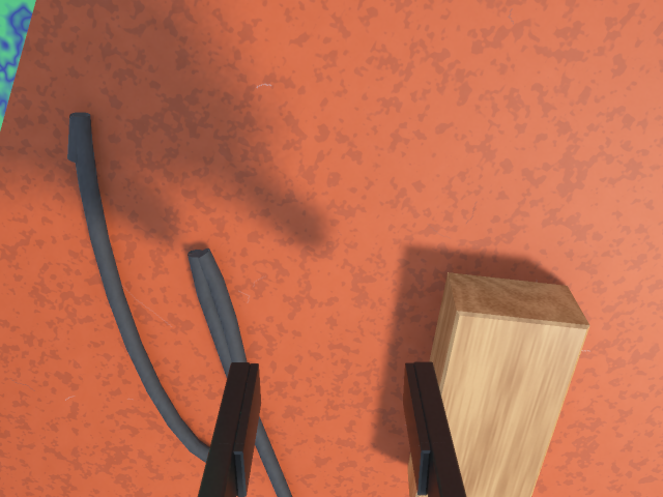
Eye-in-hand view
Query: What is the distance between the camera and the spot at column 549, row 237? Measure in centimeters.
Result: 20.0
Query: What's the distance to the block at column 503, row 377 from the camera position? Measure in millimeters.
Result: 195
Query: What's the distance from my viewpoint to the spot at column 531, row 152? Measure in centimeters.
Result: 18.8
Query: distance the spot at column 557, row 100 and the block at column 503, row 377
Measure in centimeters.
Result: 8.7
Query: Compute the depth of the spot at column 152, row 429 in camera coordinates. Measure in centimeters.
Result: 24.8
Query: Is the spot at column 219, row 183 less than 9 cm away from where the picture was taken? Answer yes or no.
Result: No.
